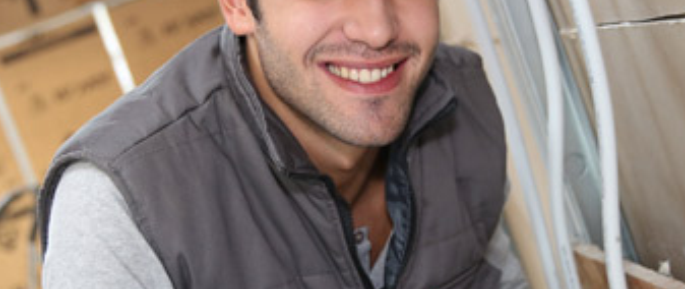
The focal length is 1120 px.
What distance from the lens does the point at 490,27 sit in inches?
57.1

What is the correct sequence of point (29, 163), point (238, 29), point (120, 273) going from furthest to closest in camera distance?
1. point (29, 163)
2. point (238, 29)
3. point (120, 273)

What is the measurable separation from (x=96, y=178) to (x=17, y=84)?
4.44m

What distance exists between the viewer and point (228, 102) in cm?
129

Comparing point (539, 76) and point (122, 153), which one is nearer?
point (122, 153)

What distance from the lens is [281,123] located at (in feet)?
4.18

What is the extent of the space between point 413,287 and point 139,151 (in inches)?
15.5

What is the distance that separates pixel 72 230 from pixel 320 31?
0.34m

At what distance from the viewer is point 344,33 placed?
4.02 ft

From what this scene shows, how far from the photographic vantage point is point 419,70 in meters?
1.27

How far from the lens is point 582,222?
1.45 m

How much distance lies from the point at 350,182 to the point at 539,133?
270 mm

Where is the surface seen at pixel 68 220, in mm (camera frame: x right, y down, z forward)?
(-279, 78, 1142)

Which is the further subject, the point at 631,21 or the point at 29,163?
the point at 29,163

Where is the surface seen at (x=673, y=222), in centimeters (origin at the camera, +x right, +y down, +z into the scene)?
(39, 9, 130)

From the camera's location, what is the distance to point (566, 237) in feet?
4.25

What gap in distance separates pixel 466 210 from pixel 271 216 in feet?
0.99

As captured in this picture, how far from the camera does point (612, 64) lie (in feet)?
4.23

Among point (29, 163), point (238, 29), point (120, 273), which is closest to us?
point (120, 273)

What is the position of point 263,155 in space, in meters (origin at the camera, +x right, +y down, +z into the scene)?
(-0.09, 0.01, 1.27)

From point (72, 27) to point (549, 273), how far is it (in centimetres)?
436

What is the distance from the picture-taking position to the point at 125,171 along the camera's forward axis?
1148 millimetres

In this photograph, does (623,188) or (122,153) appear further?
(623,188)
